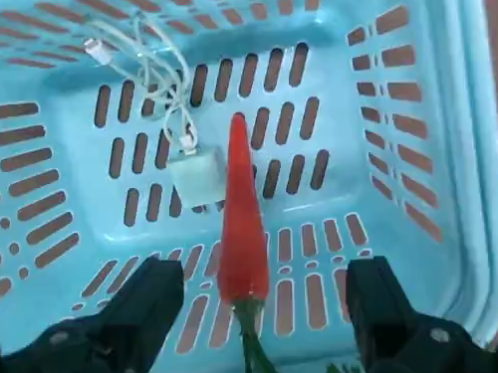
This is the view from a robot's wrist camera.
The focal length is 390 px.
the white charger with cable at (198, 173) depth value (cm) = 32.0
